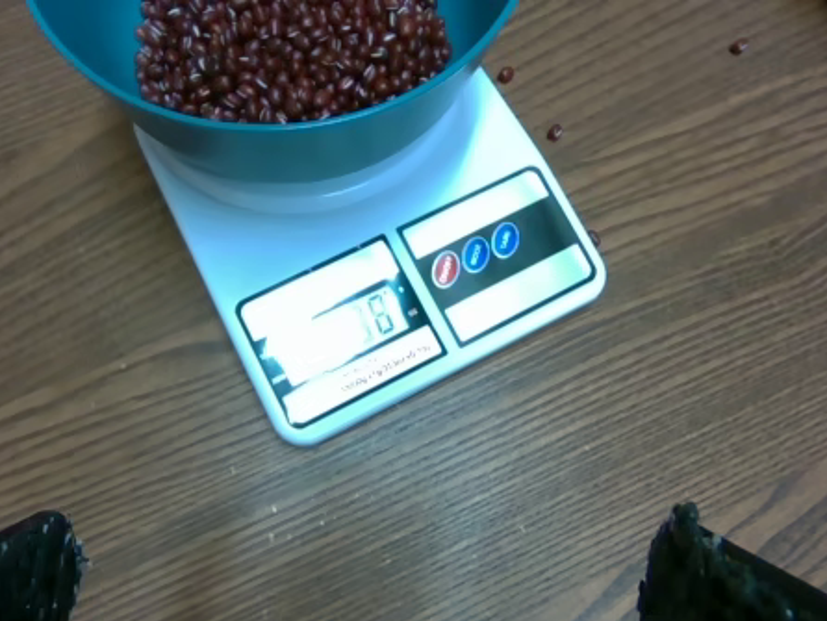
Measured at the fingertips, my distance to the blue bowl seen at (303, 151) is 5 inches.
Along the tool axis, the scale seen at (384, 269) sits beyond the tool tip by 6 inches.
